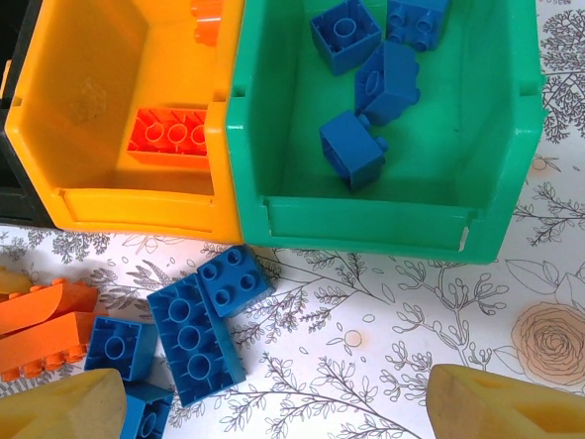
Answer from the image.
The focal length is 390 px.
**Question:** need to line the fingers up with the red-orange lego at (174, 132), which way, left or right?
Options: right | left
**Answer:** left

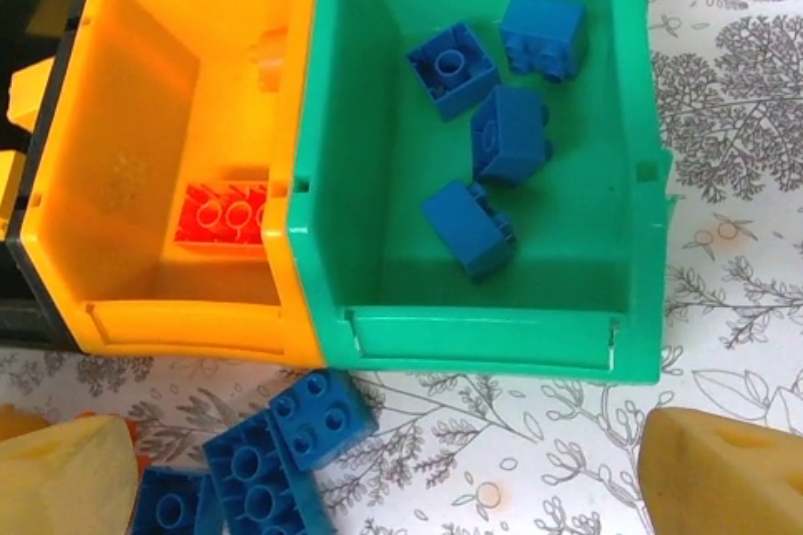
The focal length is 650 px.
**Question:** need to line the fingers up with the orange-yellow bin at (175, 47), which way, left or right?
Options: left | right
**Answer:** left

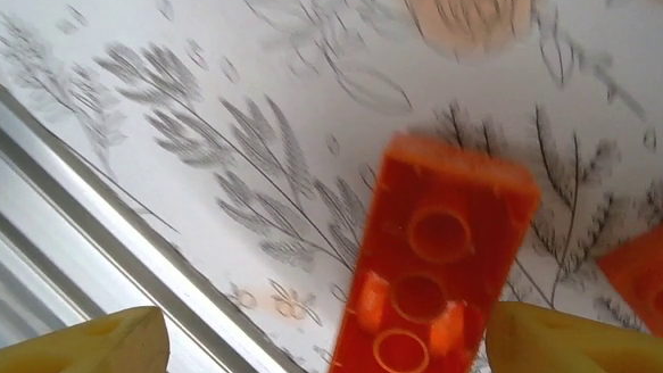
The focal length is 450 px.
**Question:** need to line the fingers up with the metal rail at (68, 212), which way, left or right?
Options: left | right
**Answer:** left

